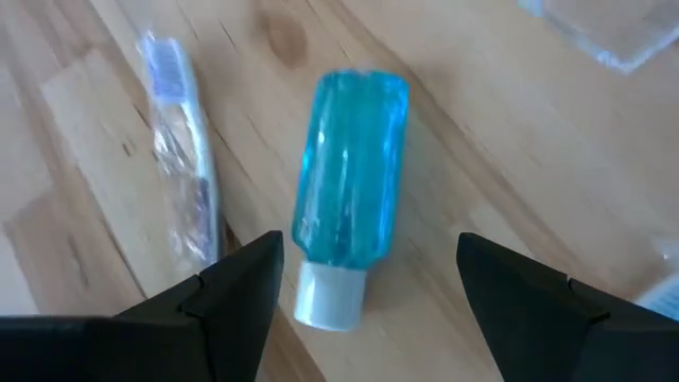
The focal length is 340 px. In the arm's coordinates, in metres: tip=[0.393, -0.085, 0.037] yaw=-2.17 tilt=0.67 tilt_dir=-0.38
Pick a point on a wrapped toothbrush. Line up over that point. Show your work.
Wrapped toothbrush: pixel (180, 180)
Spot straight below the gripper: (374, 255)
Offset right in the picture ≈ -0.083 m
Offset up in the picture ≈ 0.034 m
Picture right, in the arm's axes = (cos(yaw), sin(yaw)) = (cos(-2.17), sin(-2.17)) = (-0.564, -0.826)
Picture up, in the arm's axes = (-sin(yaw), cos(yaw)) = (0.826, -0.564)
Move = offset right * picture right + offset up * picture up = -0.083 * (-0.564, -0.826) + 0.034 * (0.826, -0.564) = (0.075, 0.049) m
Goal = tip + move = (0.393, -0.085) + (0.075, 0.049) = (0.468, -0.036) m
Distance to move = sqrt(0.075^2 + 0.049^2) = 0.090 m
Lined up before moving (within 0.02 m)? 0.090 >= 0.02, so no
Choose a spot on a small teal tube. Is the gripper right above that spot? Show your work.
Small teal tube: pixel (350, 170)
Spot straight below the gripper: (374, 255)
Offset right in the picture ≈ -0.006 m
Offset up in the picture ≈ 0.026 m
Picture right, in the arm's axes = (cos(yaw), sin(yaw)) = (cos(-2.17), sin(-2.17)) = (-0.564, -0.826)
Picture up, in the arm's axes = (-sin(yaw), cos(yaw)) = (0.826, -0.564)
Move = offset right * picture right + offset up * picture up = -0.006 * (-0.564, -0.826) + 0.026 * (0.826, -0.564) = (0.025, -0.010) m
Goal = tip + move = (0.393, -0.085) + (0.025, -0.010) = (0.418, -0.095) m
Distance to move = sqrt(0.025^2 + (-0.010)^2) = 0.027 m
Lined up (within 0.02 m)? 0.027 >= 0.02, so no
